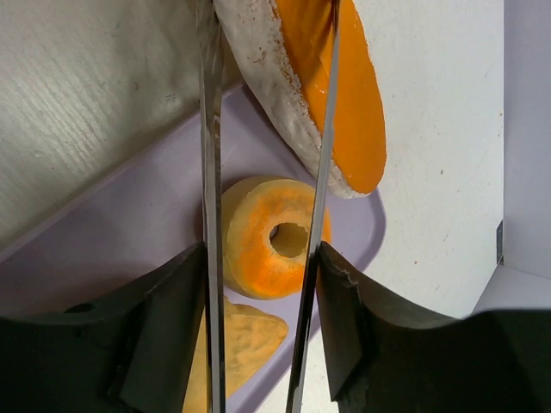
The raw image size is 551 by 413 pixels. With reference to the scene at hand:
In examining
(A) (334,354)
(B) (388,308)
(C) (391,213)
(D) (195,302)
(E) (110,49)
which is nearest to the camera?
(B) (388,308)

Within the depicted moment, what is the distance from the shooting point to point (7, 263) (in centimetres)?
15.2

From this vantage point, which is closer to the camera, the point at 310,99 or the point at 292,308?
the point at 310,99

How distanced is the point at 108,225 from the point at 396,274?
1.137 ft

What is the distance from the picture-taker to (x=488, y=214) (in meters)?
0.61

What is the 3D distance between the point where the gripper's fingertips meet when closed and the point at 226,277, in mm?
65

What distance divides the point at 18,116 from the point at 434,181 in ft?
1.40

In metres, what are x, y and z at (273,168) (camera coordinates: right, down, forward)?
(-0.002, -0.031, 0.239)

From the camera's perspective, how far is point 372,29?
29.0cm

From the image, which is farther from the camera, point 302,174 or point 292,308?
point 292,308

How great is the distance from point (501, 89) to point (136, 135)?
1.861 feet

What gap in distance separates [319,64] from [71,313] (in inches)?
6.05

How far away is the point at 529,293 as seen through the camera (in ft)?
2.32

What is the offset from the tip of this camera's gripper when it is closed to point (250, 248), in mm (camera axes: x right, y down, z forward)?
(-9, 5, 48)

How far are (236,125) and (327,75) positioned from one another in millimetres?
66

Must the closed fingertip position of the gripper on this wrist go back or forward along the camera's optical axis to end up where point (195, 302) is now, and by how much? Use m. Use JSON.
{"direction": "back", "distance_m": 0.021}

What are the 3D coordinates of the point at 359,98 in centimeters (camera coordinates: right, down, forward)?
(5.4, -7.3, 21.6)

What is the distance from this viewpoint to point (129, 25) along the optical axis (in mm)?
167

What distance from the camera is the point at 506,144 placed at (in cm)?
58.3

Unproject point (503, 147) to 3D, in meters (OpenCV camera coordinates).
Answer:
(0.398, -0.112, 0.583)

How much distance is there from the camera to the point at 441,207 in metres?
0.47

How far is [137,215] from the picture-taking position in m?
0.19

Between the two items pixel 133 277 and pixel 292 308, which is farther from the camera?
pixel 292 308

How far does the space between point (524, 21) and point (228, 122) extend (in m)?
0.49

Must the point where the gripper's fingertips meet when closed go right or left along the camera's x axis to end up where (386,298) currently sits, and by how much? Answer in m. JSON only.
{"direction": "right", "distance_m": 0.035}

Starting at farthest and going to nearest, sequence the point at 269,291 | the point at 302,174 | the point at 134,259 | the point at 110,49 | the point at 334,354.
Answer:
the point at 302,174, the point at 269,291, the point at 134,259, the point at 110,49, the point at 334,354

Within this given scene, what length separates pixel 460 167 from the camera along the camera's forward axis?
0.48 m
